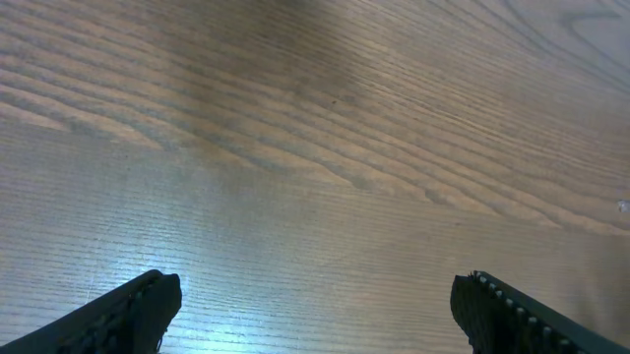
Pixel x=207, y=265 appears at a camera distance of 0.25 m.
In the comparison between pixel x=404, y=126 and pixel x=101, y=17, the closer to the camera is pixel x=101, y=17.
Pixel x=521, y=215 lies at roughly 0.36 m from the camera.
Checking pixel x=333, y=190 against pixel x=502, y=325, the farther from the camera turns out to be pixel x=333, y=190.
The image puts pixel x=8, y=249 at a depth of 0.21 m.
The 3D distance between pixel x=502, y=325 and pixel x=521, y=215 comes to 0.34 m.
